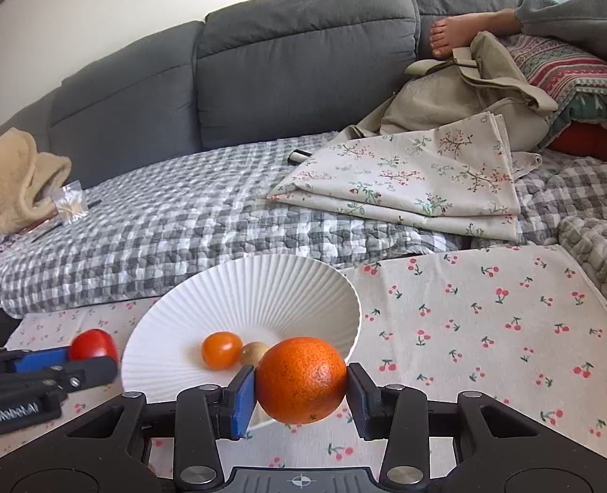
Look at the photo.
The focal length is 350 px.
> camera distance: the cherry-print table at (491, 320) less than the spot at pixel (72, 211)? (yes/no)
yes
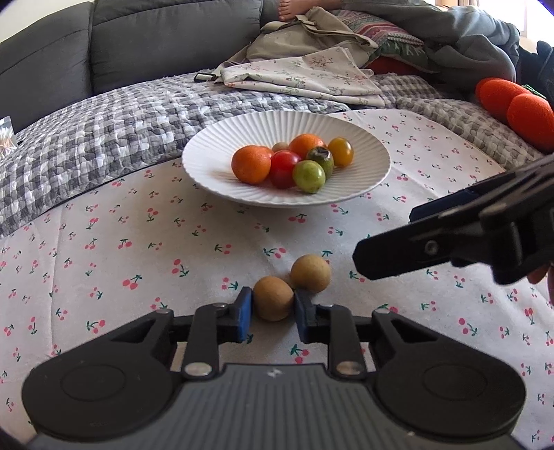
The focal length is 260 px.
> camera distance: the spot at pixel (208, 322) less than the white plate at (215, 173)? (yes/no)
yes
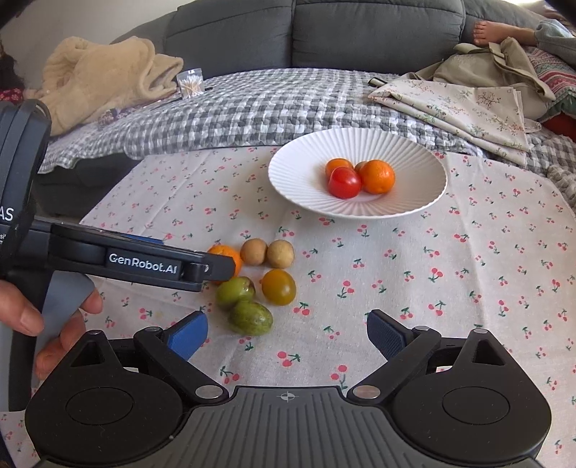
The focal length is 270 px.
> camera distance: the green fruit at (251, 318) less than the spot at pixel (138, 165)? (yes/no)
yes
